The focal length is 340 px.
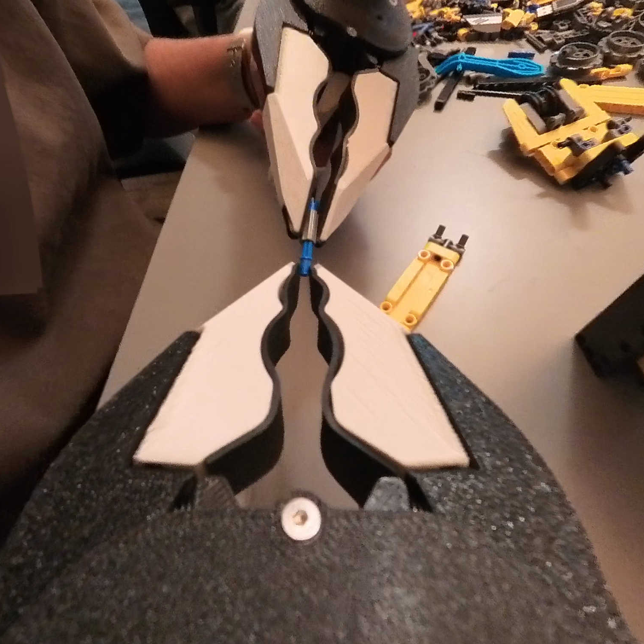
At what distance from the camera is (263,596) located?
46 mm

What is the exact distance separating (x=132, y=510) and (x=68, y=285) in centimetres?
25.0

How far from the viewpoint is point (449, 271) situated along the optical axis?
0.22 metres

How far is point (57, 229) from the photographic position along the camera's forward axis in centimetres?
22.1

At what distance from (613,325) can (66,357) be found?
317mm

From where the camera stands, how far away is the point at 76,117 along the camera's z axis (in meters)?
0.23

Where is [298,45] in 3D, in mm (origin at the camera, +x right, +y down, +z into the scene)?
(-12, -134, 157)

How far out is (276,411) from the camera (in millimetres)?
75

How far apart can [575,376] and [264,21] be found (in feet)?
0.79

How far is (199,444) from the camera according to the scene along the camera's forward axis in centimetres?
6.7

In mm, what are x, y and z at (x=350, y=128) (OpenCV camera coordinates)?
(13, -98, 166)

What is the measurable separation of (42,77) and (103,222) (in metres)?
0.11

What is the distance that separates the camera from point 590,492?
0.17 metres

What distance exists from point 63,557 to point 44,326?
0.738 feet

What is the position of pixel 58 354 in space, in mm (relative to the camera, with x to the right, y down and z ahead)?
(-176, 20, 222)

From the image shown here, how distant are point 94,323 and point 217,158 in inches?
7.26

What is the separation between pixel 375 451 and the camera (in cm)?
6.9

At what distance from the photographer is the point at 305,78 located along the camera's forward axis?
0.510 ft
